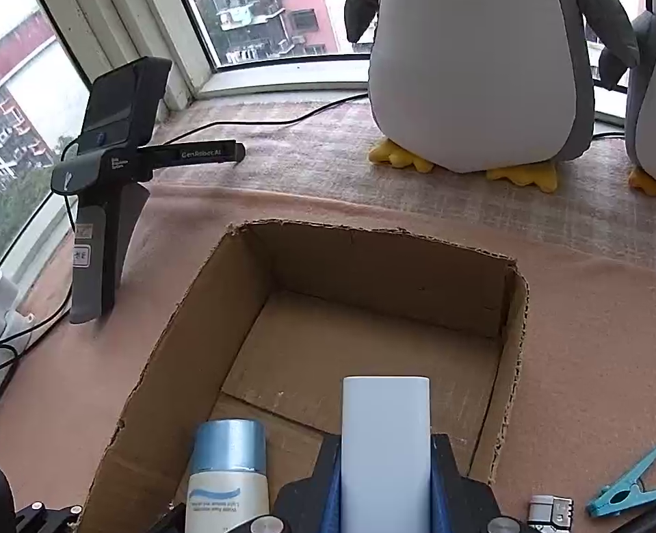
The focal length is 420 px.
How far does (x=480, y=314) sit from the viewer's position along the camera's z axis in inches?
8.25

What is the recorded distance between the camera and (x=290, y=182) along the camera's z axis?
0.357 m

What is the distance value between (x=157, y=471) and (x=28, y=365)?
216mm

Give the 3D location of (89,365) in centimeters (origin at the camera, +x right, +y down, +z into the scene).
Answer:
(-19.3, 7.0, 29.2)

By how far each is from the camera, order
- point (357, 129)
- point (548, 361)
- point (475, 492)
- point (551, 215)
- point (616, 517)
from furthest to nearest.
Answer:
point (357, 129) > point (551, 215) > point (548, 361) > point (616, 517) > point (475, 492)

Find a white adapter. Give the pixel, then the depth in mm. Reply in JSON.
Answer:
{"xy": [386, 466], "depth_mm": 99}

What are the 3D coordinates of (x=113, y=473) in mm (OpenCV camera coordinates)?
(-110, 95, 171)

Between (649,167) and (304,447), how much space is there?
31.5 centimetres

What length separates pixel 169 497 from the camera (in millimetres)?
200

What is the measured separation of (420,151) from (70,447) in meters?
0.343

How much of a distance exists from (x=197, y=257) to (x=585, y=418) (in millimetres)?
296

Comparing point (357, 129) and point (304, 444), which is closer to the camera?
point (304, 444)

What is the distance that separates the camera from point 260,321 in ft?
0.864

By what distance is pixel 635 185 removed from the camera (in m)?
0.267

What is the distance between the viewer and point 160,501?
19.3 cm

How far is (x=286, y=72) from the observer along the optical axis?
1.560 feet

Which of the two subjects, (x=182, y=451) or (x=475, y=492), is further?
(x=182, y=451)

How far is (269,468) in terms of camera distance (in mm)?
207
